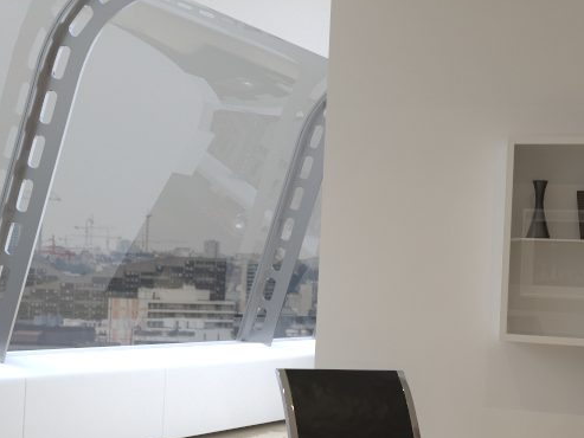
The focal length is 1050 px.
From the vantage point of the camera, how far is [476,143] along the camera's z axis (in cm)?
506

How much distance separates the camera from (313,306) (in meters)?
11.0

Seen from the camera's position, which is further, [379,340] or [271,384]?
[271,384]

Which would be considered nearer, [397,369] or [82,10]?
[397,369]

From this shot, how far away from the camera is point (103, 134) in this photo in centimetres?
739

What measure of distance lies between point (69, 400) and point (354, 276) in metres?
2.74

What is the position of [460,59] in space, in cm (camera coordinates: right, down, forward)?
(79, -76, 511)

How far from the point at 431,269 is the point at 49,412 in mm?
3048

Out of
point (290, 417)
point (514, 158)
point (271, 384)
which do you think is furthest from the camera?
point (271, 384)

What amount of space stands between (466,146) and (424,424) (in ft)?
4.38

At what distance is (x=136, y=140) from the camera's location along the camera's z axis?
304 inches

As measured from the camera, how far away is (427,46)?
5.16 metres

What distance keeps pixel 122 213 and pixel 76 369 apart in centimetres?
131

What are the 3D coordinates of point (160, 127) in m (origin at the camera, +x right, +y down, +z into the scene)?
(-1.00, -0.69, 7.92)

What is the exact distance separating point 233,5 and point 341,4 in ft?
3.23

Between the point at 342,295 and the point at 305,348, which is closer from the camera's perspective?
the point at 342,295

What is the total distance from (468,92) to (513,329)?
1.15 m

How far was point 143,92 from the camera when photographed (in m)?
7.64

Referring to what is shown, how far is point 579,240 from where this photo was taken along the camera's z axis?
15.6 ft

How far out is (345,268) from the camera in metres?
5.19

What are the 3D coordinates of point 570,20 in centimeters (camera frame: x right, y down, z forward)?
(127, -91, 498)

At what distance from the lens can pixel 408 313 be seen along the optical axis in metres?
5.09

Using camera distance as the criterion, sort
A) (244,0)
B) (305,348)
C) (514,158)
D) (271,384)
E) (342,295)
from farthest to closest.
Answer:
(305,348) → (271,384) → (244,0) → (342,295) → (514,158)
